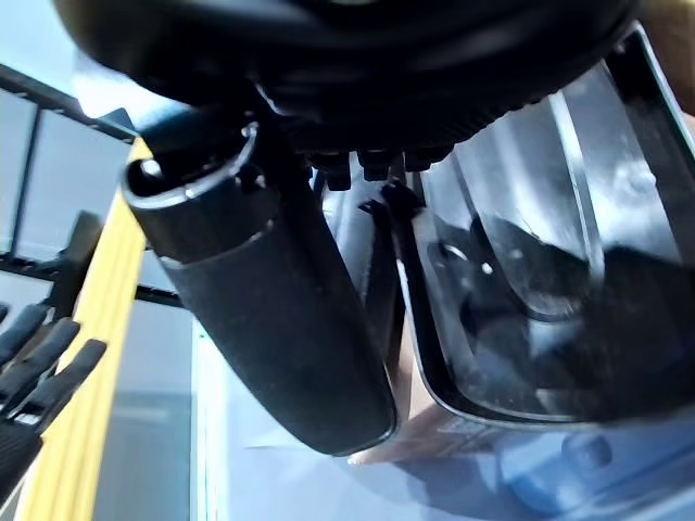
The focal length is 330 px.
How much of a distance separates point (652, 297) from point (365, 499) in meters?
0.237

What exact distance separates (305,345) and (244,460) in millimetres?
216

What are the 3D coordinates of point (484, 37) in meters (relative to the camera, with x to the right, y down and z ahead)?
(0.020, -0.033, 0.046)

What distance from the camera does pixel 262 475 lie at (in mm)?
236

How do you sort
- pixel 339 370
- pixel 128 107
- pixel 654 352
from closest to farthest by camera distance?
1. pixel 128 107
2. pixel 339 370
3. pixel 654 352

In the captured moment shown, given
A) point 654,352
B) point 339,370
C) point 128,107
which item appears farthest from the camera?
point 654,352

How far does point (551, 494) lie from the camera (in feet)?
0.931

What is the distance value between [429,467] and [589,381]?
209 millimetres

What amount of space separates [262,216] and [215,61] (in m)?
0.024

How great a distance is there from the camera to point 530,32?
4.6 centimetres

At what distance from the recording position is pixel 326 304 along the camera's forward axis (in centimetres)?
6.9

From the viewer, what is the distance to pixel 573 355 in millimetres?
143

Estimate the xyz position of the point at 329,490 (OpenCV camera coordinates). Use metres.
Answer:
(-0.012, 0.167, 0.249)

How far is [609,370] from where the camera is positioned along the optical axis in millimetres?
134

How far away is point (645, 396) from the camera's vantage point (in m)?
0.125

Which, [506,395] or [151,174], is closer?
[151,174]

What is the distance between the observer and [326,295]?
6.9cm

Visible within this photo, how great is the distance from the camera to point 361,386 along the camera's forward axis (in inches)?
3.26

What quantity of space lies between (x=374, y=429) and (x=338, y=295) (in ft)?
0.153

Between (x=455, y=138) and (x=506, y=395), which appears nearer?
(x=455, y=138)

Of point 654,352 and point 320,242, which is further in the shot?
point 654,352

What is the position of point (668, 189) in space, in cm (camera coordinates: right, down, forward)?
(13.0, -3.3, 13.0)
